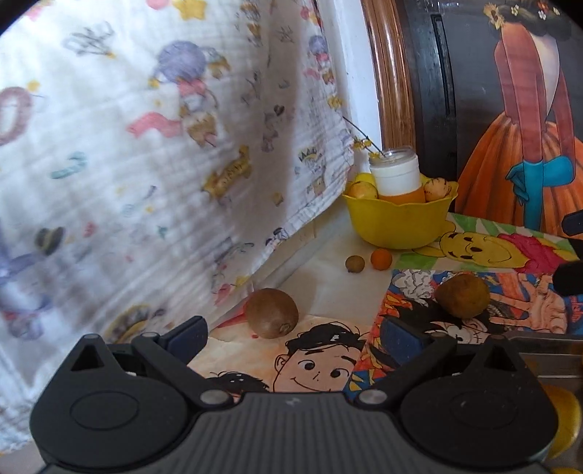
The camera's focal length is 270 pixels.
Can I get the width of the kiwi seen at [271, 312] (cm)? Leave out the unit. 5.8
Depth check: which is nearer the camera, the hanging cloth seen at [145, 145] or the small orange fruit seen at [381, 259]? hanging cloth
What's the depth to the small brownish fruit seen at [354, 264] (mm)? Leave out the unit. 393
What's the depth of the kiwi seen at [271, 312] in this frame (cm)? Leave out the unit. 28.0
